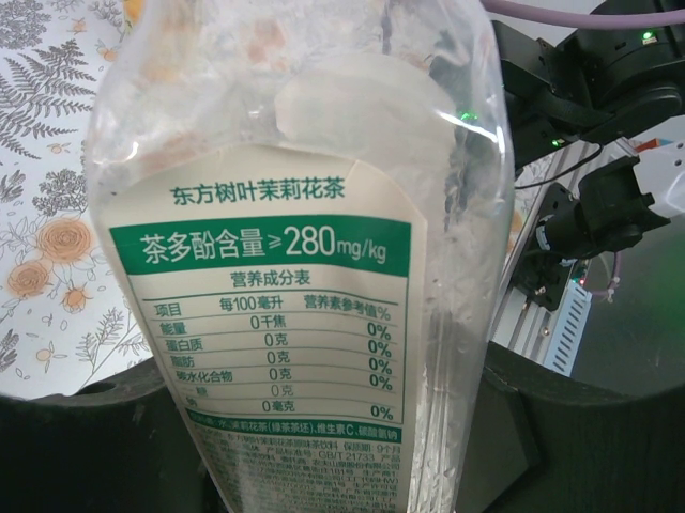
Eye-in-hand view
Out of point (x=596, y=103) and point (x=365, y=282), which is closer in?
point (x=365, y=282)

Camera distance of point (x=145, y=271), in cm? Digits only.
7.1

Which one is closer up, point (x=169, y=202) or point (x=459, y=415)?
point (x=169, y=202)

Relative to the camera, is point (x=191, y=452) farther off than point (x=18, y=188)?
no

